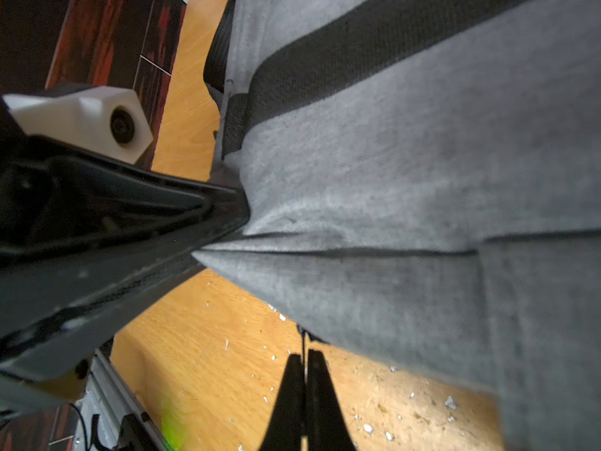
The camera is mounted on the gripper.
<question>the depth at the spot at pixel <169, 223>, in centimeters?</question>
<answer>8</answer>
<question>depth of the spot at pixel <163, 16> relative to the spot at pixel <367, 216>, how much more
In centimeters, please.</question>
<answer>49</answer>
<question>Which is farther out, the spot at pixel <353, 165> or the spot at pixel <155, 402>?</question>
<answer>spot at pixel <155, 402></answer>
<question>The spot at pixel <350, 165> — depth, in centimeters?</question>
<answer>7</answer>
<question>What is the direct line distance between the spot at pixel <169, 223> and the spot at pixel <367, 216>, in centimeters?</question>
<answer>6</answer>
